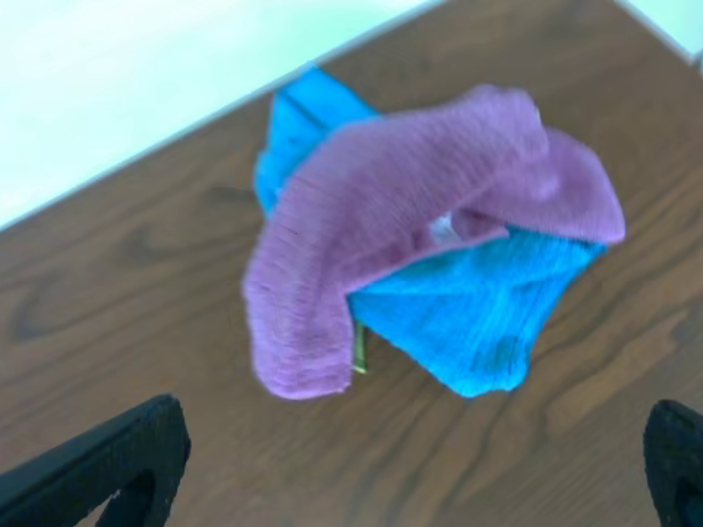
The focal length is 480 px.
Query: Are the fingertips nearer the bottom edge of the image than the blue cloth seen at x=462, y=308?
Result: yes
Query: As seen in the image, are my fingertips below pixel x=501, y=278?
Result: yes
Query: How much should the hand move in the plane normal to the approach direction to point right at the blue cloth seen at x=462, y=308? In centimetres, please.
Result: 3.0 centimeters right; 7.3 centimeters down
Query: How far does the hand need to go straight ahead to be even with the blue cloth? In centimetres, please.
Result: 17.6 centimeters
